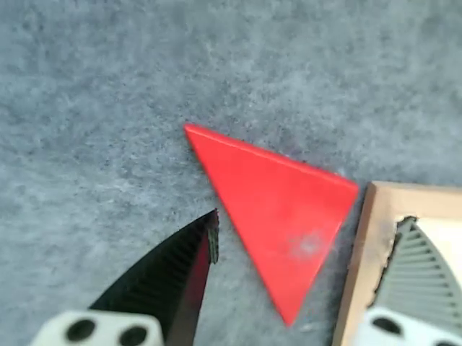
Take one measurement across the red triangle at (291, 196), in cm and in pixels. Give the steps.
True size ≈ 4.1 cm
Edges: (235, 226), (334, 174)
Apparent size = √((334 - 235)² + (226 - 174)²) = 112 px
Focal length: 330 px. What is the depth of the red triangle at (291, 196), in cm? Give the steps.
Depth = focal length · true size / apparent size = 330 · 4.1 / 112 = 12.1 cm
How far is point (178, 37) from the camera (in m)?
0.12
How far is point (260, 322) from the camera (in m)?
0.15
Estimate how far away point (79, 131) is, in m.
0.13
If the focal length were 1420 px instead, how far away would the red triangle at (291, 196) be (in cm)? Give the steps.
Depth = focal length · true size / apparent size = 1420 · 4.1 / 112 = 52.0 cm
